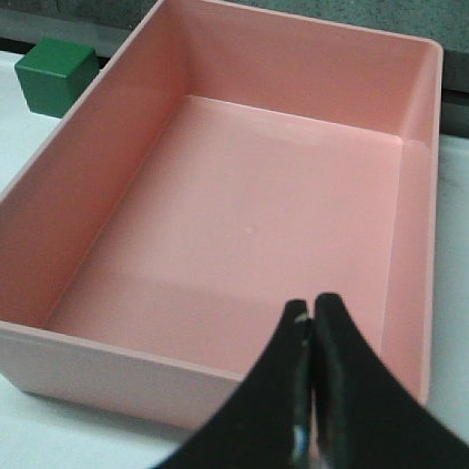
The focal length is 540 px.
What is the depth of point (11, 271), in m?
0.314
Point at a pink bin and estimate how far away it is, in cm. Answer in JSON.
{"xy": [242, 169], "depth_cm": 47.2}
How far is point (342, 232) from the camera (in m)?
0.436
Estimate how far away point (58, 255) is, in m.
0.359
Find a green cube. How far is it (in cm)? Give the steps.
Location: (58, 69)
Edge pixels: (28, 103), (77, 44)
Size in pixels = √((77 − 28)² + (103 − 44)²) = 77 px
Actual size ≈ 6.8 cm
Distance = focal length × actual size ÷ size in pixels = 540 × 6.8 ÷ 77 = 47.7 cm
